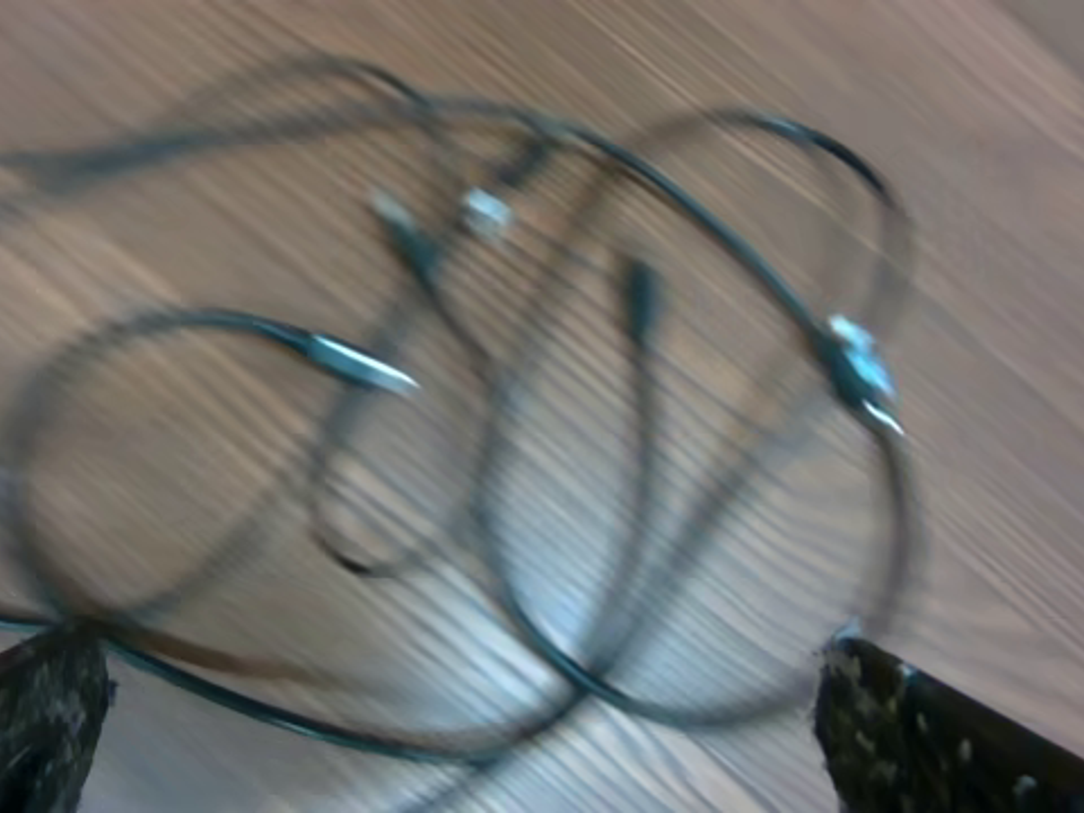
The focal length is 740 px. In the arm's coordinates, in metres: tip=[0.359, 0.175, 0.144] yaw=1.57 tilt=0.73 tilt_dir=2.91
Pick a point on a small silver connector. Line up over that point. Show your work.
Small silver connector: pixel (330, 353)
Spot straight below the gripper: (375, 623)
Offset right in the picture ~ -0.020 m
Offset up in the picture ~ 0.090 m
Picture right, in the arm's axes = (cos(yaw), sin(yaw)) = (cos(1.57), sin(1.57)) = (0.001, 1.000)
Picture up, in the arm's axes = (-sin(yaw), cos(yaw)) = (-1.000, 0.001)
Move = offset right * picture right + offset up * picture up = -0.020 * (0.001, 1.000) + 0.090 * (-1.000, 0.001) = (-0.090, -0.020) m
Target = tip + move = (0.359, 0.175) + (-0.090, -0.020) = (0.269, 0.155) m
Length of the move = sqrt((-0.090)**2 + (-0.020)**2) = 0.092 m
Lined up before the move (within 0.02 m)? 0.092 >= 0.02, so no
